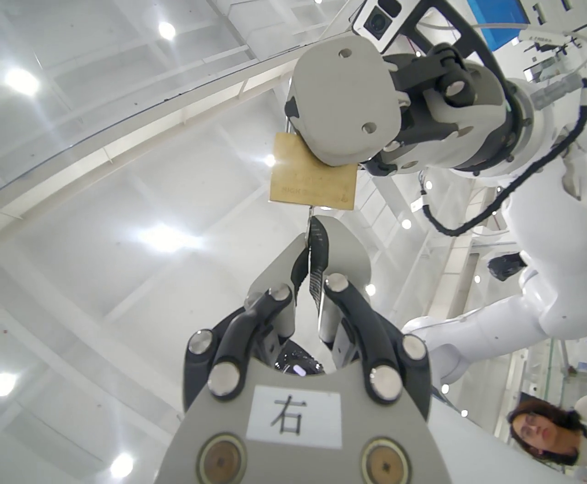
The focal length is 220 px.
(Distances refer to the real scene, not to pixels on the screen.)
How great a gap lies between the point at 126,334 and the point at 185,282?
2.715 ft

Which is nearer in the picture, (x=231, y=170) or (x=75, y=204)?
(x=75, y=204)

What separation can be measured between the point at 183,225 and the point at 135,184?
73.9 centimetres

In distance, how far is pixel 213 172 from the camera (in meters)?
3.026

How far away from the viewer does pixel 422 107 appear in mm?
104

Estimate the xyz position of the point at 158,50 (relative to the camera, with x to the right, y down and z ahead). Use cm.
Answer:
(-188.1, -245.9, 274.4)

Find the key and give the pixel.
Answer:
(308,227)

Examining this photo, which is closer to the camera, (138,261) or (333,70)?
(333,70)

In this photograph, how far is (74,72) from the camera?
2.233 meters

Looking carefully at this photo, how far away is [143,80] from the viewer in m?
2.646

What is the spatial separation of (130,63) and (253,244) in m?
2.878

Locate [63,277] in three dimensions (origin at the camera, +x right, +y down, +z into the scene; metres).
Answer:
(-2.431, 0.487, 2.062)

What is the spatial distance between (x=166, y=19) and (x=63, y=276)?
3.674 m

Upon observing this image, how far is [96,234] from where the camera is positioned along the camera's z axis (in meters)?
2.265

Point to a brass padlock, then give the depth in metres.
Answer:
(313,180), 0.113 metres

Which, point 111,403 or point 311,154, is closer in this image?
point 311,154

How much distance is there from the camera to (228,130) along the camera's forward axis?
3201 millimetres

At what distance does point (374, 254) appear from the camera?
4160 mm

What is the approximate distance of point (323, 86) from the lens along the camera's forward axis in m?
0.097
